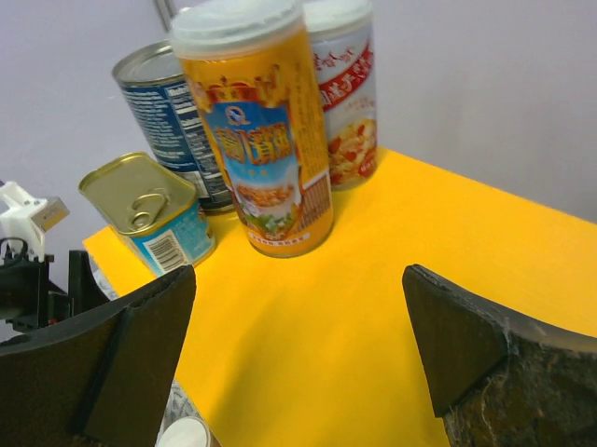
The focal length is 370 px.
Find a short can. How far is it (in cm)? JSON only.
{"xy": [147, 204], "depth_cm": 23.5}
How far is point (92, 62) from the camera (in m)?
0.696
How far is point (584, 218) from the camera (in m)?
0.537
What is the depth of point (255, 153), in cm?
18.5
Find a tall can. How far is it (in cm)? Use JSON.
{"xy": [243, 51], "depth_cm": 15.4}
